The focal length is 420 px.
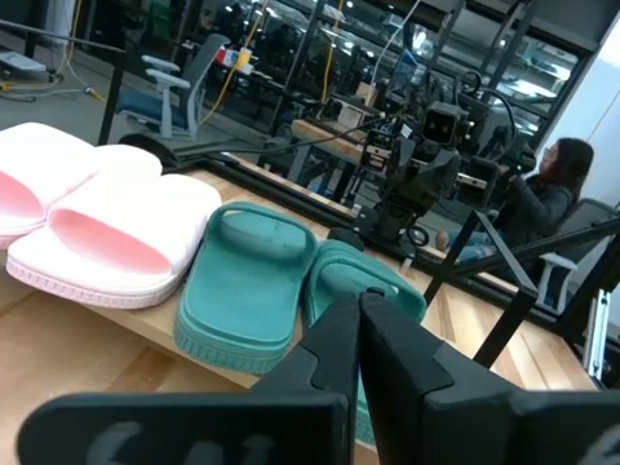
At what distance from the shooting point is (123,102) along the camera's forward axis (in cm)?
241.7

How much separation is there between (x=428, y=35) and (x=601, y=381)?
3062mm

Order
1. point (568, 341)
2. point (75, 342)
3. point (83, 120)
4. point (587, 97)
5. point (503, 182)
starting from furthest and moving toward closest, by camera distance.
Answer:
point (587, 97)
point (83, 120)
point (568, 341)
point (503, 182)
point (75, 342)

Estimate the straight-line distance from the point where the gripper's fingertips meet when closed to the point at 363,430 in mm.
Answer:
200

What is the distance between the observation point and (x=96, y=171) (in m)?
0.350

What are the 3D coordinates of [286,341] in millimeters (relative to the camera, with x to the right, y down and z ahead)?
(-15, 70, 269)

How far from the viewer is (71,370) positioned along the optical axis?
0.281 m

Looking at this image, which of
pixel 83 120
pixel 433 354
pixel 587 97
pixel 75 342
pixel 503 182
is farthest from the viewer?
pixel 587 97

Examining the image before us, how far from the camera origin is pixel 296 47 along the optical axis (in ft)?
10.690

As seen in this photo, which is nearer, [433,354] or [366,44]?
[433,354]

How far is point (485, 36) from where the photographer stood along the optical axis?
3349mm

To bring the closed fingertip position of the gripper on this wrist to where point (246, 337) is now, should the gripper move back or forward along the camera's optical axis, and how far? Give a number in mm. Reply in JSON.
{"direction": "forward", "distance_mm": 150}

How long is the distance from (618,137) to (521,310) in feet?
13.680

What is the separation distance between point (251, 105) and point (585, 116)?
282.7 centimetres

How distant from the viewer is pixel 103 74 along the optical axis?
3.846 m

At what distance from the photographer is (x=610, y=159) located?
11.534 ft

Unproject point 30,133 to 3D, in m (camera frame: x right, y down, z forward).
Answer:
(-0.231, -0.082, 0.347)

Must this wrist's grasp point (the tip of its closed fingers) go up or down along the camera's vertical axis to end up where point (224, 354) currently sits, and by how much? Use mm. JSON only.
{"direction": "down", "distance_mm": 55}

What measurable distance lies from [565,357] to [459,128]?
42.3 cm

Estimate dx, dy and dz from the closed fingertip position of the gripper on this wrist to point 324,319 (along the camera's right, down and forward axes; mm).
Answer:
(-9, -2, -23)

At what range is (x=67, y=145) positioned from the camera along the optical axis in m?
0.354

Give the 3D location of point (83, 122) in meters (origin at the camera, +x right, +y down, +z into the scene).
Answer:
(-1.657, -0.807, 3.069)

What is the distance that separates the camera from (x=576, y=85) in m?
3.495

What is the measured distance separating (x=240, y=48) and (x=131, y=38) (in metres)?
1.454

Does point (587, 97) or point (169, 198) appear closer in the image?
point (169, 198)

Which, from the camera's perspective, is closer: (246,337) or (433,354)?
(433,354)
